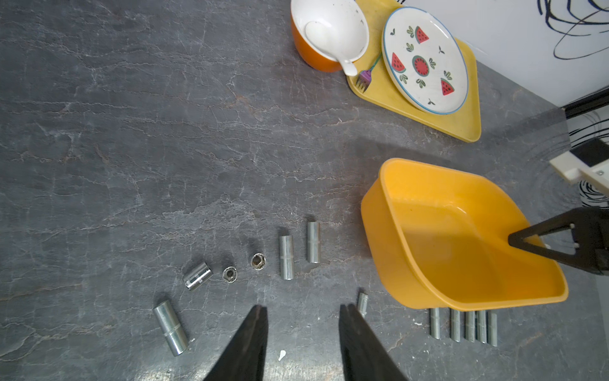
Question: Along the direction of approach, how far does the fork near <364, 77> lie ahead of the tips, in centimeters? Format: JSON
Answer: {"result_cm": 33.4}

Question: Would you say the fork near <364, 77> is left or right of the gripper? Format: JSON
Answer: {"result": "right"}

